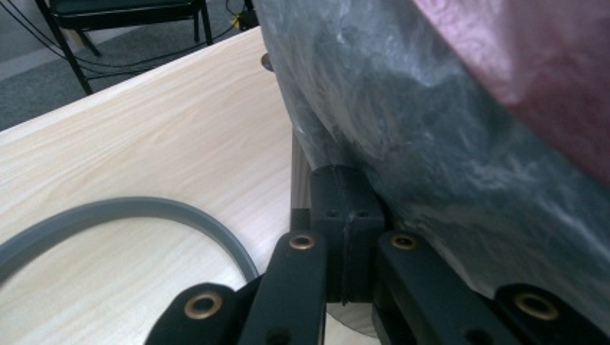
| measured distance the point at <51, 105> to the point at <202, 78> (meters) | 1.093 |
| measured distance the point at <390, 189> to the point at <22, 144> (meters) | 0.408 |
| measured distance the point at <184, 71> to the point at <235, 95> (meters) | 0.083 |
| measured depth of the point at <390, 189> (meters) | 0.094 |
